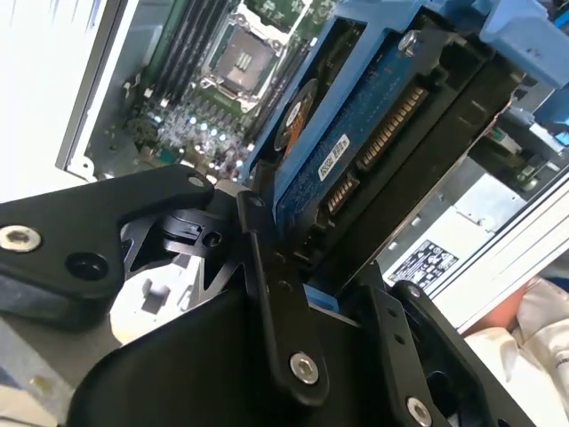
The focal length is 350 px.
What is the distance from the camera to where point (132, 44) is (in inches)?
13.19

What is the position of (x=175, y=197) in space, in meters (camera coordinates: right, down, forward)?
(-0.030, -0.004, 0.097)

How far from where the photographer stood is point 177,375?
0.203 feet

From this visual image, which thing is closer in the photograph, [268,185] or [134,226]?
[134,226]

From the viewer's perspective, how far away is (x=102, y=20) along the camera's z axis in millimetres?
264

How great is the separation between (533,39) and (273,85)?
0.38 m

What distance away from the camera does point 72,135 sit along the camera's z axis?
30.9cm

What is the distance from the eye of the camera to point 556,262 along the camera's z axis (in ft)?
3.21

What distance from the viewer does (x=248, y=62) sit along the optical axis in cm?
41.5

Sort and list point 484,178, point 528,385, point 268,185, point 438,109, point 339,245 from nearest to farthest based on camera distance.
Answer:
point 438,109 < point 339,245 < point 268,185 < point 484,178 < point 528,385

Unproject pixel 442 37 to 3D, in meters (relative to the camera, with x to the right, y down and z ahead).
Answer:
(0.039, -0.043, 0.086)

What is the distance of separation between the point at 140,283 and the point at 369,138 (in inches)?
23.45

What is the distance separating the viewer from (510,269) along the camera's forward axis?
0.39 meters

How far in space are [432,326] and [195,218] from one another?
7.9 cm

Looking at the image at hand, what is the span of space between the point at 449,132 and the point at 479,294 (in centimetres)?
39.1

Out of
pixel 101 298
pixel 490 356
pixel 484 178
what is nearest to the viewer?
pixel 101 298

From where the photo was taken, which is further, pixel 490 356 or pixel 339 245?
pixel 490 356

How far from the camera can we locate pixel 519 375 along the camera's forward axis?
756 mm

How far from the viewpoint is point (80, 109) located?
0.978 feet

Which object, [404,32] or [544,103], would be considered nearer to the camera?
[404,32]

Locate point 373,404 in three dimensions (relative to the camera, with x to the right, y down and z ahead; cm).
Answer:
(1.9, 4.1, 7.5)

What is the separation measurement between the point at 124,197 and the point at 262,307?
4.4 centimetres

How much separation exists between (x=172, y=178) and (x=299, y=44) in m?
0.36
